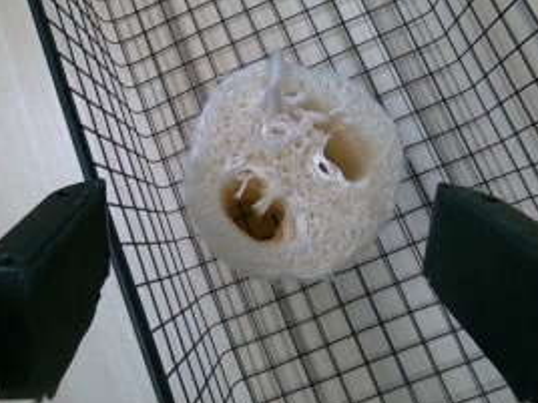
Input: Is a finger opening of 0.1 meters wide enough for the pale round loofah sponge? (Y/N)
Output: Y
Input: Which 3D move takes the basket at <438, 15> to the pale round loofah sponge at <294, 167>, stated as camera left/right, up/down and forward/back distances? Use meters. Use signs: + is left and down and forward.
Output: [0.079, 0.071, -0.080]
